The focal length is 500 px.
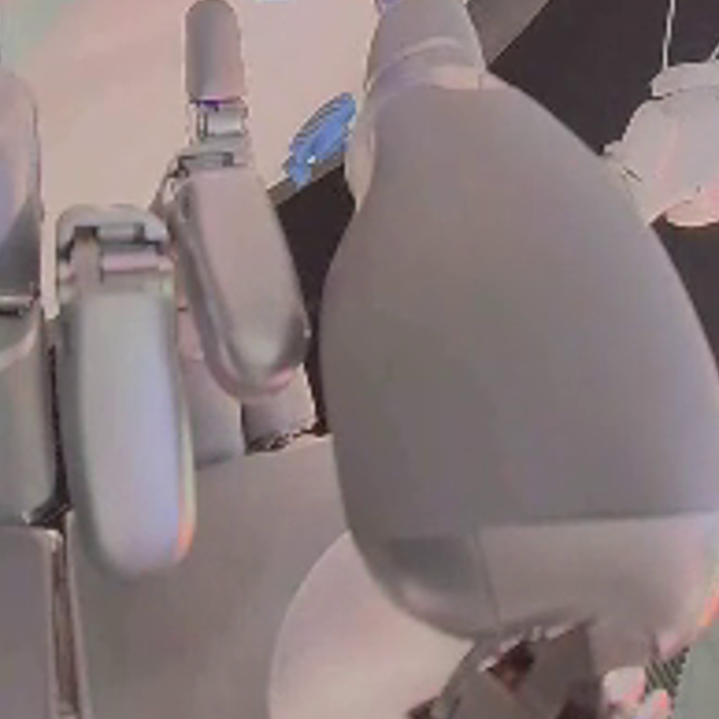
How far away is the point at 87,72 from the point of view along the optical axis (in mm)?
142

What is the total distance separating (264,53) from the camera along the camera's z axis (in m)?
0.22

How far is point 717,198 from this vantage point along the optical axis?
1.141ft

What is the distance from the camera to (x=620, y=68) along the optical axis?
696 millimetres

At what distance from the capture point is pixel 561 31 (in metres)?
0.72

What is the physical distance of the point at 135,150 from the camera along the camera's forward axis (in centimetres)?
20.8

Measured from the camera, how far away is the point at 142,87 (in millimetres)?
173

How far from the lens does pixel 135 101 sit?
0.582ft
